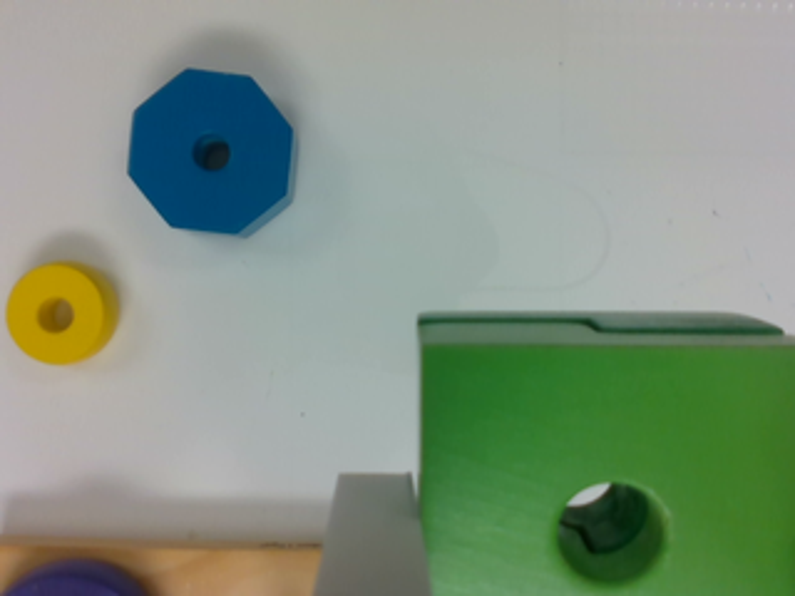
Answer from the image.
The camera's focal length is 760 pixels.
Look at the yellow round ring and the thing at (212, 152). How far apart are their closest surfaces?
around 4.3 centimetres
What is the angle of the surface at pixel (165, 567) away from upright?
around 89°
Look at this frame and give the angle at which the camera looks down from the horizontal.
around 88°
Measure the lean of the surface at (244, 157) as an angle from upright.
around 89°
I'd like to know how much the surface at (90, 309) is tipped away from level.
around 11°
